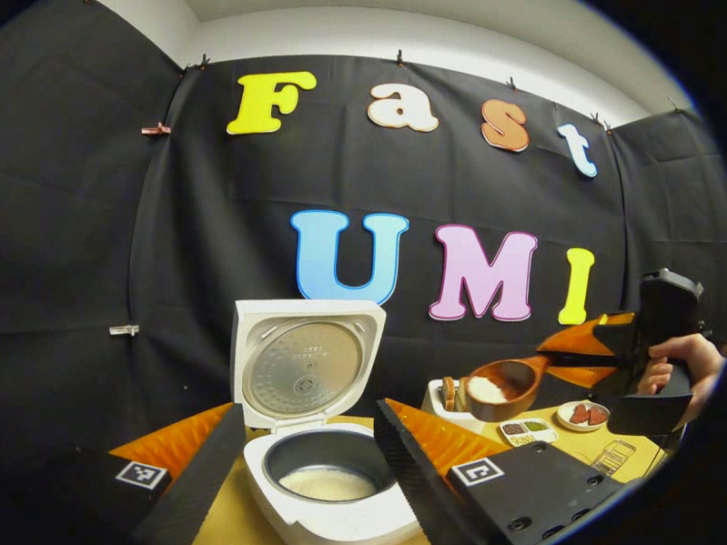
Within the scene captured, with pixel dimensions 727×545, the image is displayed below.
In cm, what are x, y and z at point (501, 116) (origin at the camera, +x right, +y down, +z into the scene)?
(54.5, -62.8, 83.7)

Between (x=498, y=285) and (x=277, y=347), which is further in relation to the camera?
(x=498, y=285)

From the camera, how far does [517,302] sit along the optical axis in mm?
820

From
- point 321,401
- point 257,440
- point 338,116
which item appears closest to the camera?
point 257,440

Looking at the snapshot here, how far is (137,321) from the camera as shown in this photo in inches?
26.24

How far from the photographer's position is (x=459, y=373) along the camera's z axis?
805 mm

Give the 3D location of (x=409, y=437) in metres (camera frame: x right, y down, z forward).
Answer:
(0.024, 0.078, 0.105)

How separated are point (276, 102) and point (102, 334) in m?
0.992

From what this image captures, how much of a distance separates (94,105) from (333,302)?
0.886 m

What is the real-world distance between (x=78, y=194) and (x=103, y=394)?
0.641 meters

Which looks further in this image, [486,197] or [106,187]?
[486,197]

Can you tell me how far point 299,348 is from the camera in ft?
1.292

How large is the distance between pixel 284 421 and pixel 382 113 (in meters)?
0.983

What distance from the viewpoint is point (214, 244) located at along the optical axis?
748 mm

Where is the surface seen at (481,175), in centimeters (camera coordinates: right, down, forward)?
(39.1, -34.2, 83.1)

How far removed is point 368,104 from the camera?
0.824 m

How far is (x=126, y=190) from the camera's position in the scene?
61.6cm

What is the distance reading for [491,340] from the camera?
0.814 metres

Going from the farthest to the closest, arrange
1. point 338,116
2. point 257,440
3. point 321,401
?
point 338,116, point 321,401, point 257,440

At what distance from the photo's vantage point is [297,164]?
2.601ft

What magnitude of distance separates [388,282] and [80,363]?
887 millimetres

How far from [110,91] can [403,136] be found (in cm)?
93.7

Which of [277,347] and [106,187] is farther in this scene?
[106,187]
